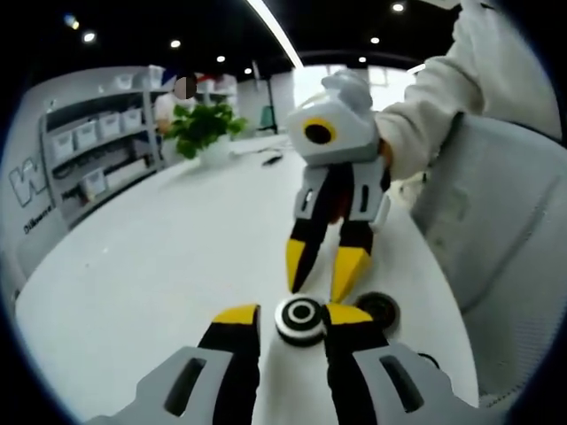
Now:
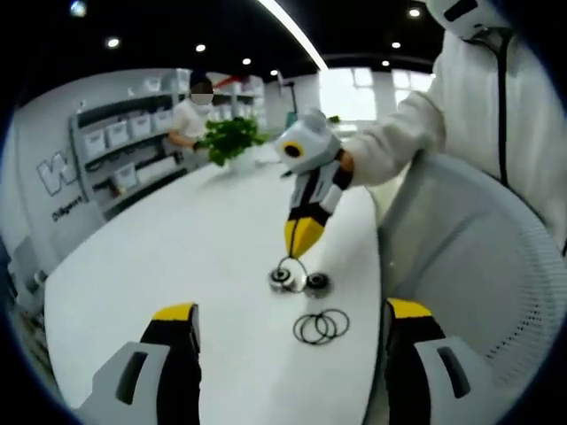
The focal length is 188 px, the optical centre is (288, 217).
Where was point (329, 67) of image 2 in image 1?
[304, 65]
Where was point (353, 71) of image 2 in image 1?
[328, 68]
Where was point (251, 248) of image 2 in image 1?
[235, 261]
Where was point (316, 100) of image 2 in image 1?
[290, 98]
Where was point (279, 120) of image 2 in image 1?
[252, 120]
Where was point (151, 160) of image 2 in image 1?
[121, 164]
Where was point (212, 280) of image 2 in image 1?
[175, 322]
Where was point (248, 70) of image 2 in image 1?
[222, 68]
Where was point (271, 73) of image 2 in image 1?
[245, 71]
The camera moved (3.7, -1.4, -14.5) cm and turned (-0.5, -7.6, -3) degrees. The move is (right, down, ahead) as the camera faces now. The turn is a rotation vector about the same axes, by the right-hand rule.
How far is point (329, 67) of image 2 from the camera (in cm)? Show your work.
In image 1: (304, 65)
Lens distortion: too large to triangulate
Depth ≈ 385.9 cm
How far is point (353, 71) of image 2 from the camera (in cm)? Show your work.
In image 1: (328, 68)
Lens distortion: too large to triangulate
Depth ≈ 370.2 cm
